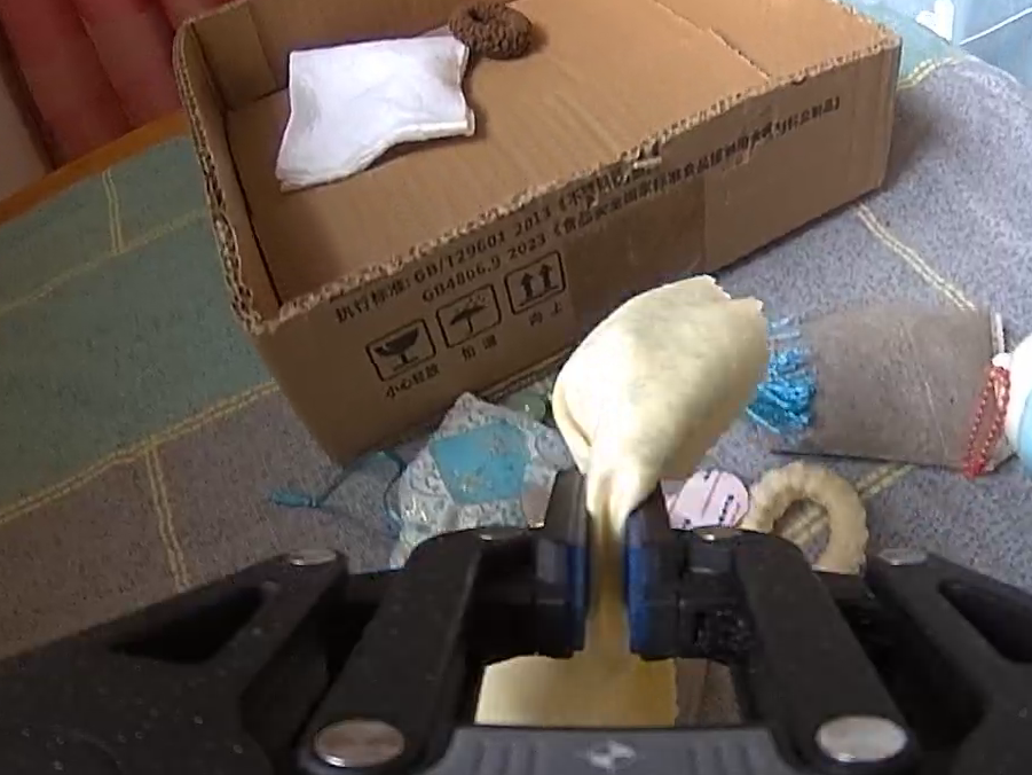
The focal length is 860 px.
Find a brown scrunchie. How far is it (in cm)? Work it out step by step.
Pixel: (495, 31)
Edge pixels: (450, 33), (536, 30)
Size in the image = √((536 − 450)² + (33 − 30)²) = 86 px
True size ≈ 4.4 cm
Depth = focal length × true size / size in the image = 860 × 4.4 / 86 = 44.0 cm
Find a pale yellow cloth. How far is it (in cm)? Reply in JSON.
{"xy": [661, 386], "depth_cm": 15.2}
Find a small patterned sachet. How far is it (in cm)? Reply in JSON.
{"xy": [472, 472], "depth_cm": 25.7}
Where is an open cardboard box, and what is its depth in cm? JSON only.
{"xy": [575, 255], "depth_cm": 27.4}
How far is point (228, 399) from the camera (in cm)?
30.4
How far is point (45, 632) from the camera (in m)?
0.237
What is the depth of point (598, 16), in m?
0.447
